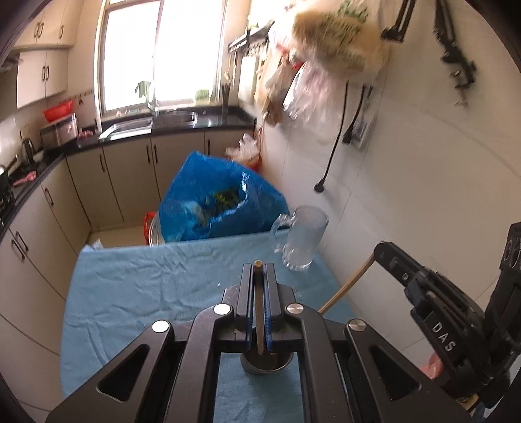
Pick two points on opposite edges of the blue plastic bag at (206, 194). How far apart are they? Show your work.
Physical size ≈ 41.1 cm
Opposite edges: (163, 199), (273, 187)
Size in pixels = √((273 - 163)² + (199 - 187)²) = 111 px
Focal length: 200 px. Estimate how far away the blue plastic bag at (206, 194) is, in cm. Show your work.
Depth = focal length · physical size / size in pixels = 200 · 41.1 / 111 = 74.1 cm
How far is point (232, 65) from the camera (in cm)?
128.7
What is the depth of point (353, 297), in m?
0.559
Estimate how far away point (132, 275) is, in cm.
41.1
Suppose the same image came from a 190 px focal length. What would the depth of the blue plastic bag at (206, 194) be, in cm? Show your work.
Depth = focal length · physical size / size in pixels = 190 · 41.1 / 111 = 70.4 cm
